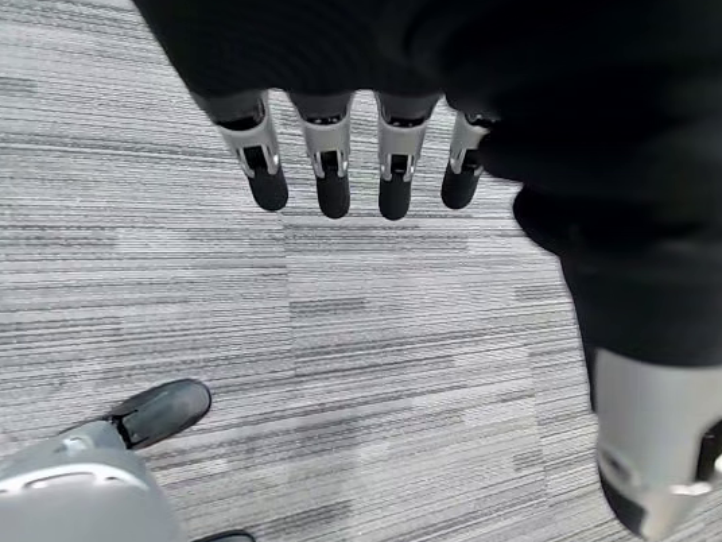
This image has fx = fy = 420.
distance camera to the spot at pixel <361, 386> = 70.3 centimetres.
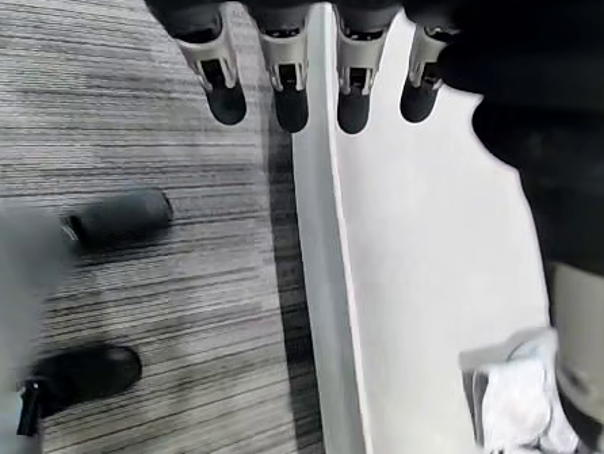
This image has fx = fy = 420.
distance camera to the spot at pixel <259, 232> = 69.8 centimetres.
